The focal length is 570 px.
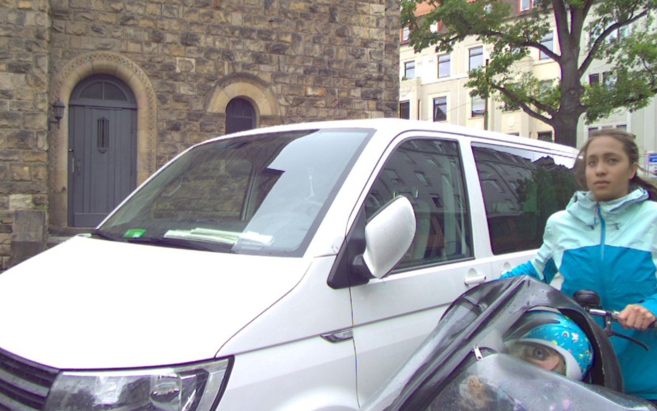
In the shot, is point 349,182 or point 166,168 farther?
point 166,168

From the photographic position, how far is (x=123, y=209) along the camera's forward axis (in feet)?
10.2

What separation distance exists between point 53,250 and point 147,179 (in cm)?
94

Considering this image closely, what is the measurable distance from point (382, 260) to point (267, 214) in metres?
0.84

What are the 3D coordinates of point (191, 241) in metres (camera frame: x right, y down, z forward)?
(-0.55, 0.14, 2.25)

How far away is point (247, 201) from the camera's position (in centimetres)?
409

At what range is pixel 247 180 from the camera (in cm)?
409

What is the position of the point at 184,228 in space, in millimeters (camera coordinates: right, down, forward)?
(-716, 110, 2760)

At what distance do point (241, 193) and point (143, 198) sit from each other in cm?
94

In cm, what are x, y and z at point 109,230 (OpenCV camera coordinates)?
(-110, 12, 276)

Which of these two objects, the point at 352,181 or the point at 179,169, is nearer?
the point at 352,181

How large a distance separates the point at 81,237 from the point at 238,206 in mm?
1250

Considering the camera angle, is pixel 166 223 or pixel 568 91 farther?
pixel 568 91

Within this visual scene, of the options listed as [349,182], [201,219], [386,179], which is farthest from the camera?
[201,219]

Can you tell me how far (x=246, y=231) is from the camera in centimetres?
236

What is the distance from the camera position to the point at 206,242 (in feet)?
7.33

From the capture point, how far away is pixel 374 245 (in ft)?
10.7

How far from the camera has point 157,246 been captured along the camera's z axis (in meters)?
2.21

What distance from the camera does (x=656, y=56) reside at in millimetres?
27164

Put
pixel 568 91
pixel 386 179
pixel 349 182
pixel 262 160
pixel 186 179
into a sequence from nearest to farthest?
pixel 349 182 → pixel 386 179 → pixel 186 179 → pixel 262 160 → pixel 568 91

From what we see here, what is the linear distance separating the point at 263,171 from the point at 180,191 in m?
0.80

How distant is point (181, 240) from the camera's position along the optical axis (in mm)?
2309

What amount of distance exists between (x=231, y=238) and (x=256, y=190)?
5.83 feet
